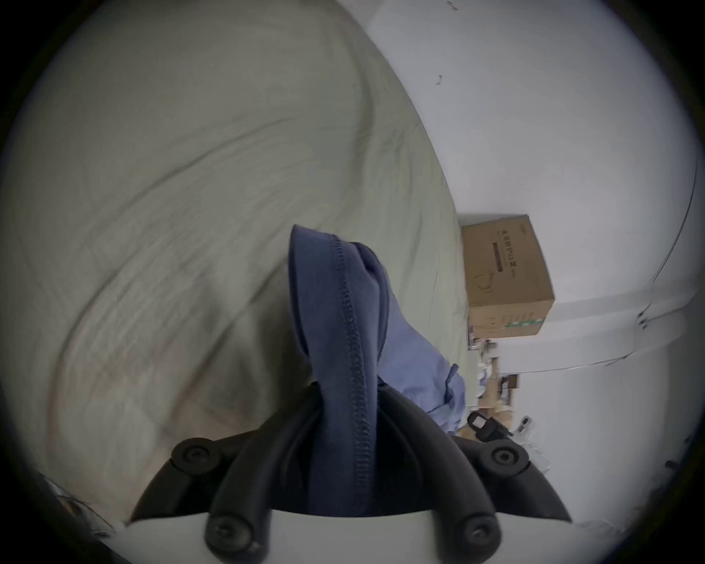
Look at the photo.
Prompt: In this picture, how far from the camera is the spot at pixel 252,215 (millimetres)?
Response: 121 mm.

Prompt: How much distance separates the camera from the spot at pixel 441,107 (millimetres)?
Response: 673 mm.

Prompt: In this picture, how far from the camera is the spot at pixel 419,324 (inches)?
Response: 14.0 in.

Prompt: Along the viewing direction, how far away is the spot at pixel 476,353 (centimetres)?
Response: 88.4 cm.

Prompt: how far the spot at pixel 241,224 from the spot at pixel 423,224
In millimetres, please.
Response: 424 mm.

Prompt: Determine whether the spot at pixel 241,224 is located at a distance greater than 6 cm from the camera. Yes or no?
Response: Yes.

